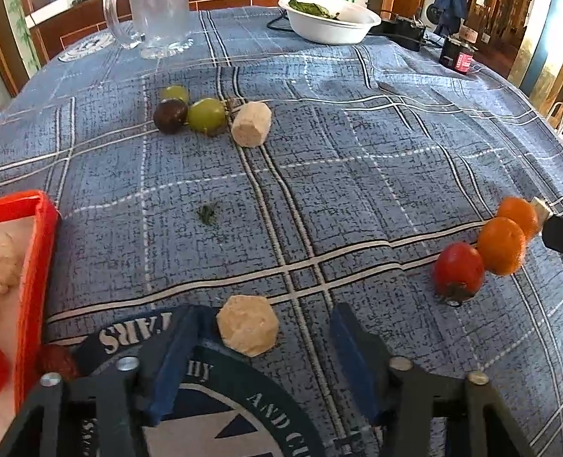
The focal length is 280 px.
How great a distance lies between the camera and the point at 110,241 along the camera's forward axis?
13.7 cm

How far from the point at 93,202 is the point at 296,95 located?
18.9 cm

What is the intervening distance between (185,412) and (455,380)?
4.07 inches

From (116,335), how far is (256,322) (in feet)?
0.228

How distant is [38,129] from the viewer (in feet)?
0.557

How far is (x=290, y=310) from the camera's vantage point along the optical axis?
0.126m

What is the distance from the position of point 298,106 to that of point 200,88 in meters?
0.092

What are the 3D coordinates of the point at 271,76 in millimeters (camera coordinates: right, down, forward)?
(-8, -148, 244)

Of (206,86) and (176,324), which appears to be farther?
(206,86)

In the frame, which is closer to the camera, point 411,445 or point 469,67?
point 411,445

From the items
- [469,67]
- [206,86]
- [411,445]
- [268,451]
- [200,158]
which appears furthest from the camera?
[469,67]

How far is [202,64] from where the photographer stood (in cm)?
27.4

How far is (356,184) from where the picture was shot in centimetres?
17.4

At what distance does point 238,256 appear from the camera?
140 millimetres

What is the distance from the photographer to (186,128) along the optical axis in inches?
7.83

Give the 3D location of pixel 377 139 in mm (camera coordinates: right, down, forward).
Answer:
(75, -69, 202)

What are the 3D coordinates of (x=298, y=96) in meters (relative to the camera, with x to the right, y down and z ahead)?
(0.016, -0.118, 0.232)

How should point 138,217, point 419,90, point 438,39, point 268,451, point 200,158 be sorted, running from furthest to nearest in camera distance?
point 438,39 → point 419,90 → point 200,158 → point 138,217 → point 268,451

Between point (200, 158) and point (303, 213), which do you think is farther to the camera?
point (200, 158)

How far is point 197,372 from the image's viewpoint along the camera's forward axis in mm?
105

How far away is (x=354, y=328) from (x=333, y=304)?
3.2 cm

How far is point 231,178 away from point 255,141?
3.4cm

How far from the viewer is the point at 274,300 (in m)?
0.128
